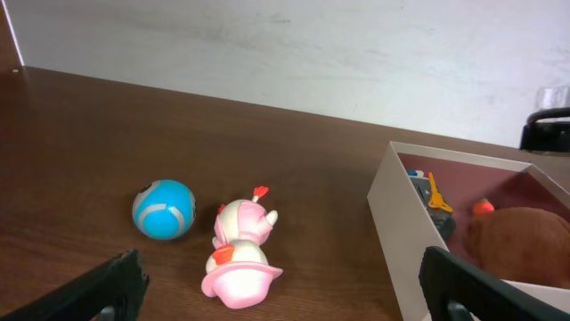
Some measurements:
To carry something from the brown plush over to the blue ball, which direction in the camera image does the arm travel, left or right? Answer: left
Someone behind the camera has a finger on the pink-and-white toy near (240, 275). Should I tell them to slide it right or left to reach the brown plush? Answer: right
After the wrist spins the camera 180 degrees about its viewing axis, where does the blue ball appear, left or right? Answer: right
